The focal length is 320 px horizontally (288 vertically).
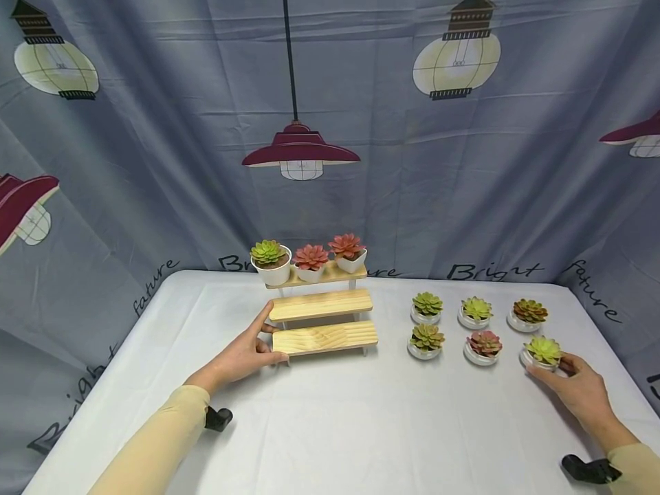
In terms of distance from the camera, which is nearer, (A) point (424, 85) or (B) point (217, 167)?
(A) point (424, 85)

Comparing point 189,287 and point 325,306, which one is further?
point 189,287

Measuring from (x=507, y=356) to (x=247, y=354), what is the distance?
1.628 feet

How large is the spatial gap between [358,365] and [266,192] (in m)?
0.41

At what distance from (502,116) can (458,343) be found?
46.4 cm

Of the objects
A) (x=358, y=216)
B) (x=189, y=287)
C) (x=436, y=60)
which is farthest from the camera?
(x=189, y=287)

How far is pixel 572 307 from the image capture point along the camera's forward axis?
731 millimetres

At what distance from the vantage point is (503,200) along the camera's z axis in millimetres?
628

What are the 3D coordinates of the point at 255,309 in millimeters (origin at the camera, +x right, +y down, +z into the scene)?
(-171, 157, 737)

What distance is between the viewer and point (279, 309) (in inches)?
24.28

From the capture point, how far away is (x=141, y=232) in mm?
724

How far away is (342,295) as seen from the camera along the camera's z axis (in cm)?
64.2

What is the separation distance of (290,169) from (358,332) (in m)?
0.36

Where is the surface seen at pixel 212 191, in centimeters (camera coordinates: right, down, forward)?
(-23.1, -12.2, 63.2)

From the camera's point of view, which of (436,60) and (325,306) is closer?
(436,60)

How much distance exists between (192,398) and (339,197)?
1.462 ft

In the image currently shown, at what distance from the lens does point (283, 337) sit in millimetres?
615

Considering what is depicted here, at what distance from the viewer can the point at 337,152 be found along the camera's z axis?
0.56 metres

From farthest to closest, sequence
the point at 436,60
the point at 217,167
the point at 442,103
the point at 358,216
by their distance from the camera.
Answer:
1. the point at 358,216
2. the point at 217,167
3. the point at 442,103
4. the point at 436,60

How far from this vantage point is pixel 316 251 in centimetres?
58.9

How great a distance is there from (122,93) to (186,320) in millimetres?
498

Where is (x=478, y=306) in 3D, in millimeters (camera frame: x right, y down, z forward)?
(304, 135, 667)

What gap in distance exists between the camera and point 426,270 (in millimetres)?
785
